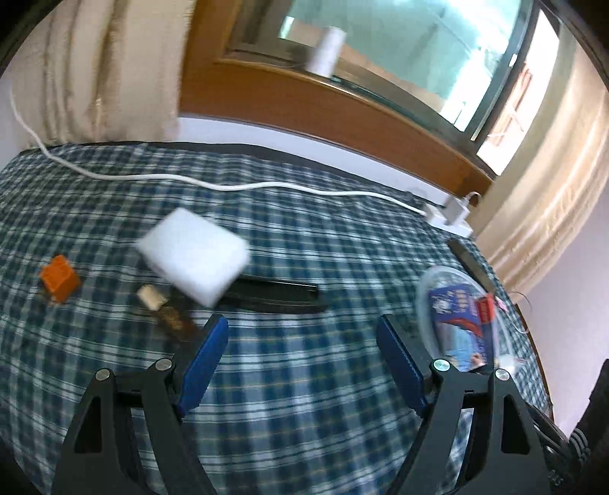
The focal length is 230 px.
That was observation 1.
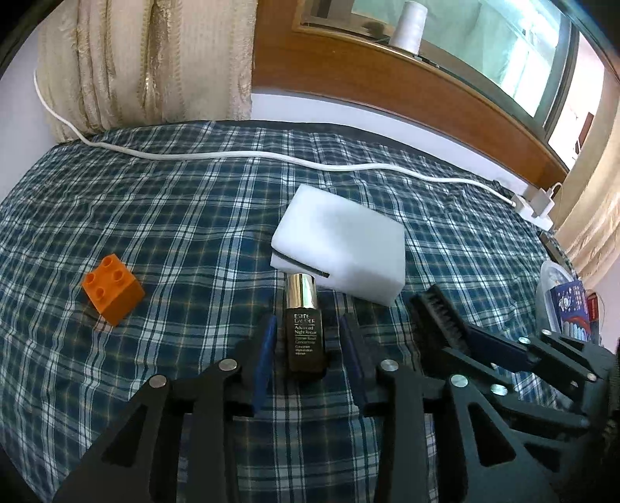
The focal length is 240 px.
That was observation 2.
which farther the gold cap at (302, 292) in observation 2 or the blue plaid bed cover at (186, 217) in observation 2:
the blue plaid bed cover
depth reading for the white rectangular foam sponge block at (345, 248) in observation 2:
5.2 inches
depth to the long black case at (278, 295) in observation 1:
7.9 inches
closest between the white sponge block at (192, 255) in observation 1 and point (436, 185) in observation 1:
the white sponge block at (192, 255) in observation 1
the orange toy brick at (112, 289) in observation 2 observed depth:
4.0 inches
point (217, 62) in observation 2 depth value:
8.5 inches
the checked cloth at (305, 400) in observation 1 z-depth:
6.1 inches
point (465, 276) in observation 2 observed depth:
7.3 inches
